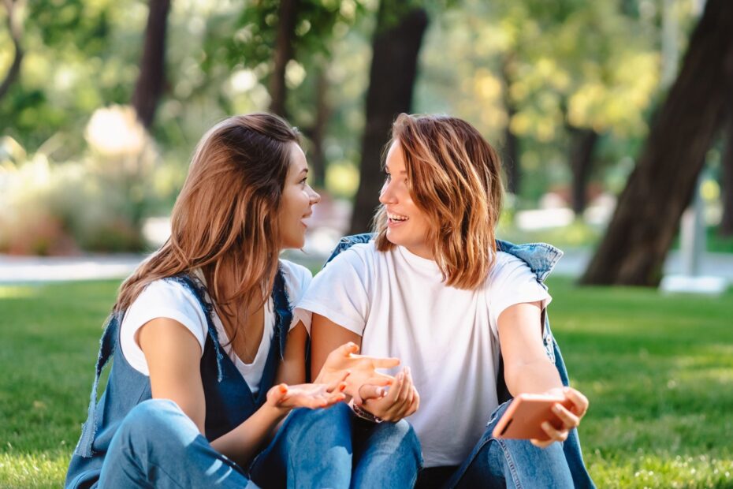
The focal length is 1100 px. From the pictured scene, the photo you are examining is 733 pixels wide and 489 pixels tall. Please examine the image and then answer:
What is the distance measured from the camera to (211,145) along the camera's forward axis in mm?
3076

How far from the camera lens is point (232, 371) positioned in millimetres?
3004

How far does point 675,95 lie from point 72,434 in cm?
930

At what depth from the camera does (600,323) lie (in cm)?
902

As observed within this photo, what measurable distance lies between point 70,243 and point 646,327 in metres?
9.93

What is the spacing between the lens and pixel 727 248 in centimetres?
2381

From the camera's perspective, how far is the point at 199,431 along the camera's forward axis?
266 cm

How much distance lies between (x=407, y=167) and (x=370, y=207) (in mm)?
9669

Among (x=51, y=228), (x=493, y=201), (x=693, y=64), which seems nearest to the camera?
(x=493, y=201)

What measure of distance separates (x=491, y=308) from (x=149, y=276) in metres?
0.97

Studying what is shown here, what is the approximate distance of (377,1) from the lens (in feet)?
27.9

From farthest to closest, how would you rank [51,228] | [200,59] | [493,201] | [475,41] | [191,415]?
[475,41], [51,228], [200,59], [493,201], [191,415]

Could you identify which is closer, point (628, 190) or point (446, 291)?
point (446, 291)

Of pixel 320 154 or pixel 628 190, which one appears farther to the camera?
pixel 320 154

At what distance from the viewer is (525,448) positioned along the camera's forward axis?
2.83m

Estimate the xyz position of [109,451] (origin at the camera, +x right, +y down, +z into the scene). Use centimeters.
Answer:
(-63, 50, 268)

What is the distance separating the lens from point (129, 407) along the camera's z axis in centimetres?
293

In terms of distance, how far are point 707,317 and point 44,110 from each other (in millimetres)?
24388

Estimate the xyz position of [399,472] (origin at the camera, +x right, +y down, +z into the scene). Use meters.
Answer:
(0.09, 0.58, 2.82)

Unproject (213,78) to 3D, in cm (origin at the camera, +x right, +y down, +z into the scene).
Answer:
(-425, -463, 3061)

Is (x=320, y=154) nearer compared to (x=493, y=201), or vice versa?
(x=493, y=201)

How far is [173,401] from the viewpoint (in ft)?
8.89

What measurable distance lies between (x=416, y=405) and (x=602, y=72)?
21.8 metres
